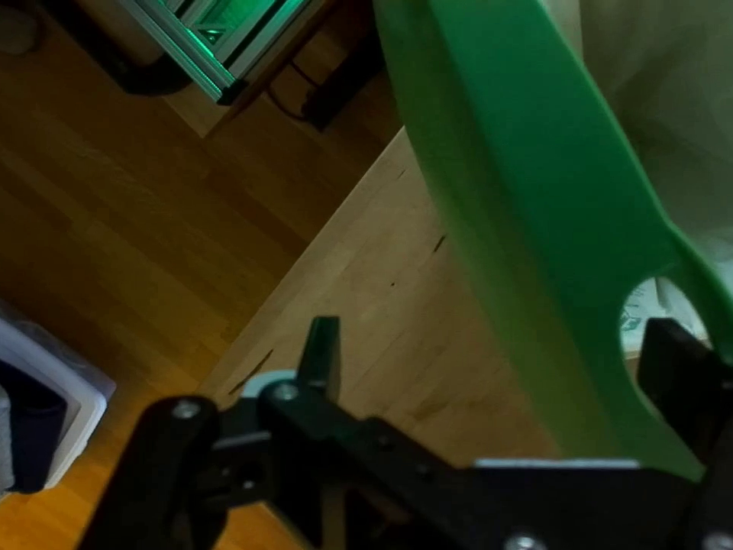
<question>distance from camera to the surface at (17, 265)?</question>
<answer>approx. 5.7 feet</answer>
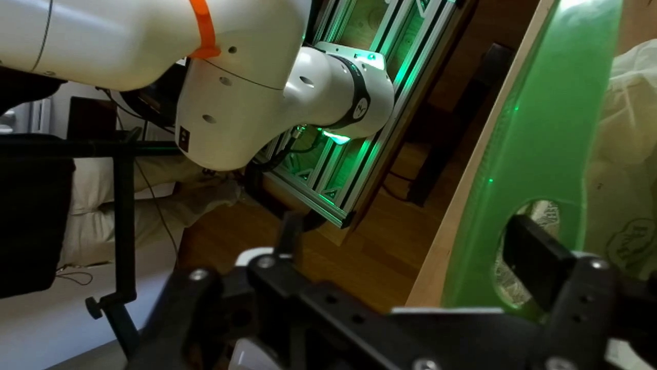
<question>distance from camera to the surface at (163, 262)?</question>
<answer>approx. 7.4 feet</answer>
